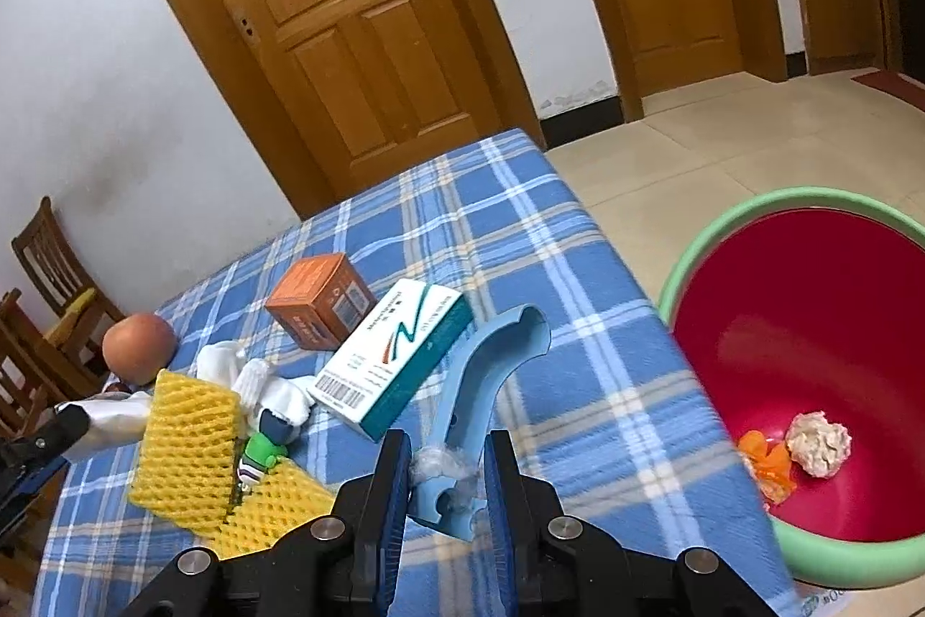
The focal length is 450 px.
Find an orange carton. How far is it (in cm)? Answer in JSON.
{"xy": [318, 300], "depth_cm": 24.5}
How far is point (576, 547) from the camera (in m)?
0.071
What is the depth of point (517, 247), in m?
0.272
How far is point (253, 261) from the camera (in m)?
0.441
